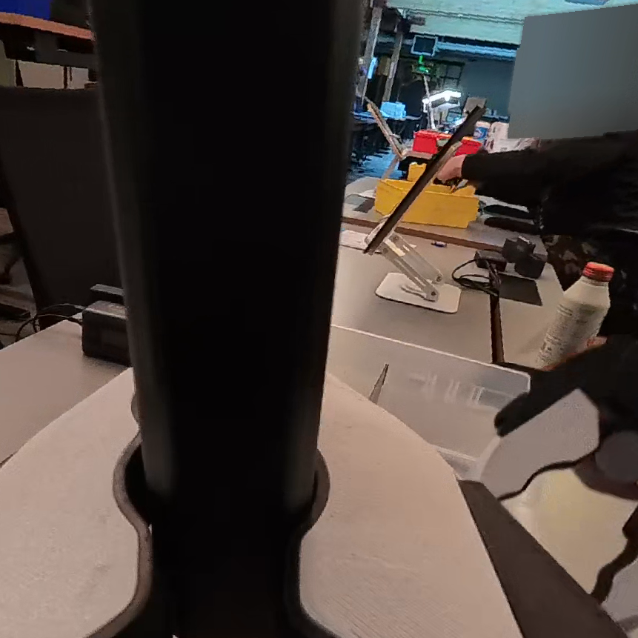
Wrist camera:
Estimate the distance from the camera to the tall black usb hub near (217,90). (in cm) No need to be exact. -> 6 centimetres
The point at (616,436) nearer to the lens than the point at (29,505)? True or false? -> False
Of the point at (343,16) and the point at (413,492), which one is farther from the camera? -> The point at (413,492)
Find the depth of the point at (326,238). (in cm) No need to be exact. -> 6 centimetres
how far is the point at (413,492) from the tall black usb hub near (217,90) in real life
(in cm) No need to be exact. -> 6 centimetres
